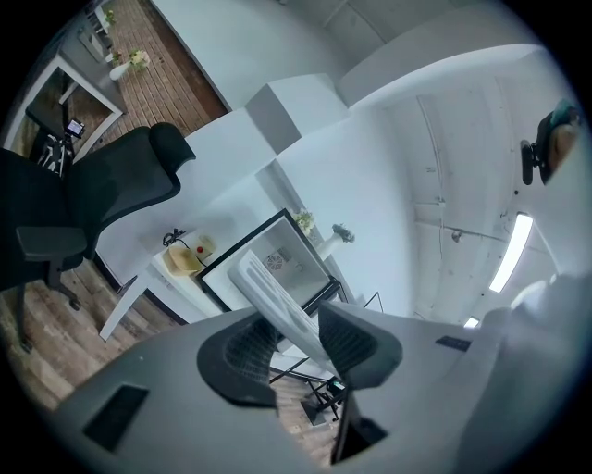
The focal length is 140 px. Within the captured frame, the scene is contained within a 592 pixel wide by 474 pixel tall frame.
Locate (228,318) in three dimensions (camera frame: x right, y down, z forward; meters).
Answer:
(-0.045, 0.055, 0.079)

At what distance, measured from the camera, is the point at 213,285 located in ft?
1.573

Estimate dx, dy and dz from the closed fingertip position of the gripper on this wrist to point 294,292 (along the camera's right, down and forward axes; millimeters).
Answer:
(-17, 242, 585)

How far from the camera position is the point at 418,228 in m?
1.814

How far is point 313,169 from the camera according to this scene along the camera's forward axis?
96.8 cm

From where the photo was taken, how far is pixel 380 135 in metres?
1.203

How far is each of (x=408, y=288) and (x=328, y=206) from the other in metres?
2.533

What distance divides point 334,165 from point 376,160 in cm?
58.6

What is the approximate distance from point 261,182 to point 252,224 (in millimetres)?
307

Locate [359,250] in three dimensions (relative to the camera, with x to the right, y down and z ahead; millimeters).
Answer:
(633, 153, 1330)

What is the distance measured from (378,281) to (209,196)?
1982 millimetres

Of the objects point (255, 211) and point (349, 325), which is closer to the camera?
point (349, 325)

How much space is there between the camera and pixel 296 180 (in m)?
0.933

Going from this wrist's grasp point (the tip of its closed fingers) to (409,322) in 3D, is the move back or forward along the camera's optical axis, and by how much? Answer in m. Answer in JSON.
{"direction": "back", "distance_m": 0.052}

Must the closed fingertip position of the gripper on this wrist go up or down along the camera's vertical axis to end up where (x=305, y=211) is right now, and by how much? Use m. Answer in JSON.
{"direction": "up", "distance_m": 0.159}

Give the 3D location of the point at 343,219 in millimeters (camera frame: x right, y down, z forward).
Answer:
(412, -135, 1177)

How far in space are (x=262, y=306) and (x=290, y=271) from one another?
716 millimetres

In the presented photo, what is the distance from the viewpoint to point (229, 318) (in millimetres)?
78

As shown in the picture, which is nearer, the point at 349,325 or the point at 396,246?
the point at 349,325

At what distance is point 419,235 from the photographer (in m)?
1.869

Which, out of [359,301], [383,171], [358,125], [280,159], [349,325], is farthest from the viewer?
[359,301]

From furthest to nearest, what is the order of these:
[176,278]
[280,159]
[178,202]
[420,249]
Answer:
[420,249] > [280,159] > [178,202] > [176,278]

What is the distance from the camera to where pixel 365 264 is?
1417 millimetres

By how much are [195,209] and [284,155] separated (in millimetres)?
647

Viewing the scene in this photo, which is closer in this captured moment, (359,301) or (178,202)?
(178,202)

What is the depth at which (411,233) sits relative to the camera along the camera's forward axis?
70.18 inches

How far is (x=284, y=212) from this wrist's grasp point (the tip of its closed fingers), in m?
0.463
